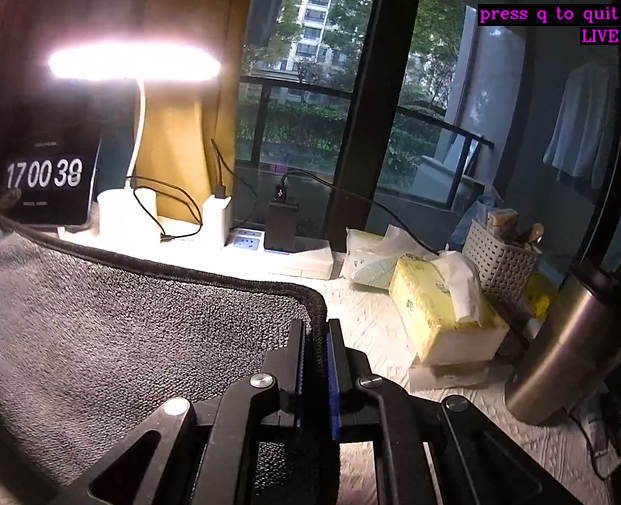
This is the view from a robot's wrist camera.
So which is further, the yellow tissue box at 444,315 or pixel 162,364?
yellow tissue box at 444,315

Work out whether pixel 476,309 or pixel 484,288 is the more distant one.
pixel 484,288

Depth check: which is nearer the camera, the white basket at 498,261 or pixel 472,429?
pixel 472,429

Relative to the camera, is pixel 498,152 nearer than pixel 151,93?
No.

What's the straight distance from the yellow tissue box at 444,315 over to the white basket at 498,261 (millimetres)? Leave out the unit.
165

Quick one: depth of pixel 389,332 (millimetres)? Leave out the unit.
293

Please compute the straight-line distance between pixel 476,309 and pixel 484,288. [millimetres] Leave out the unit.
154

